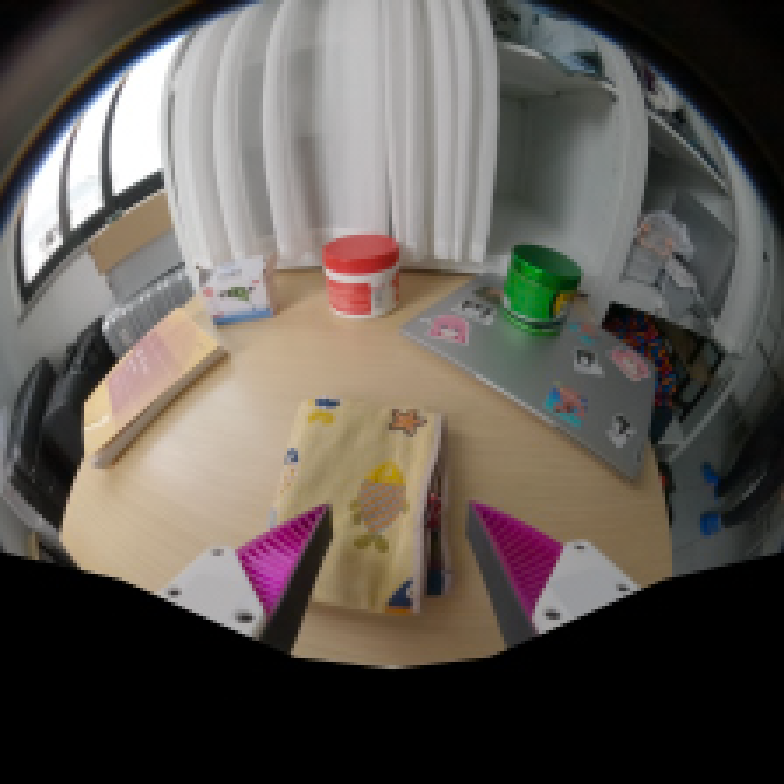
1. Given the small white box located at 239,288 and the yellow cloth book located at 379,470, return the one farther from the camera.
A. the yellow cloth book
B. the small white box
B. the small white box
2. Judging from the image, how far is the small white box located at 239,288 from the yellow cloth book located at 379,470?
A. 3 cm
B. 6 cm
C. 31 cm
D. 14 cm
C. 31 cm
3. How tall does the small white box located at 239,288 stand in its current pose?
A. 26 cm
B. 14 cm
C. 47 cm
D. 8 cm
D. 8 cm
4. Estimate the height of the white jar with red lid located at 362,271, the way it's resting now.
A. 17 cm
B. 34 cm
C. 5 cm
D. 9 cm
D. 9 cm
